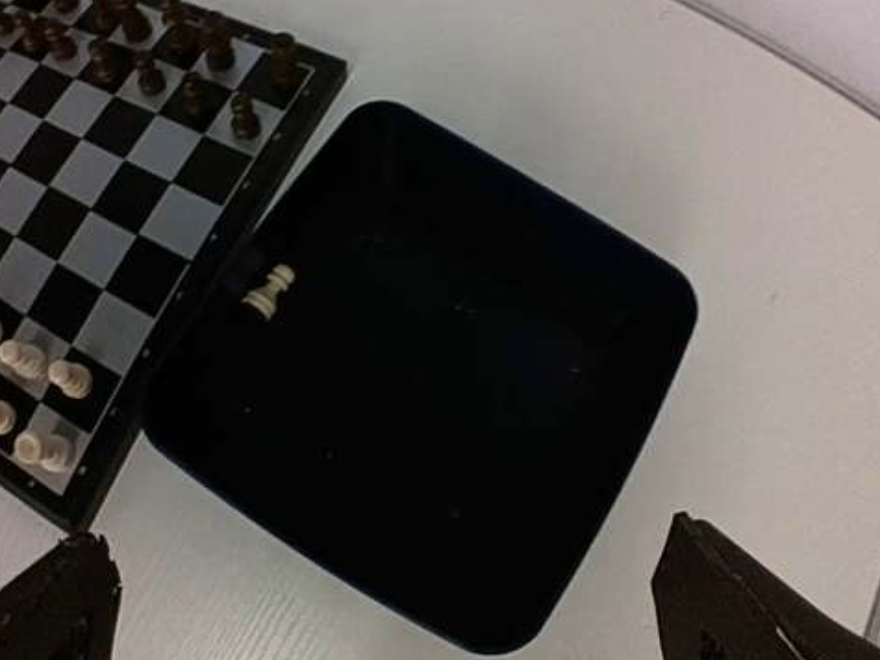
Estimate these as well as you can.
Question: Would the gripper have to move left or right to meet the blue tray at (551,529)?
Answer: right

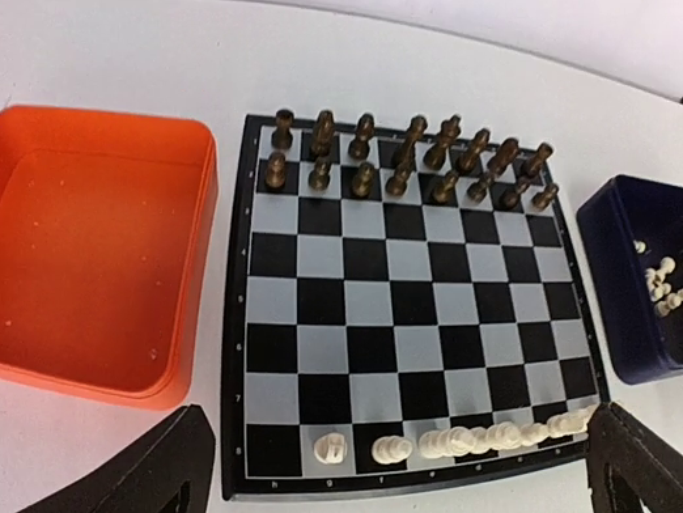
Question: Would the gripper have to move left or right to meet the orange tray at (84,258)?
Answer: left

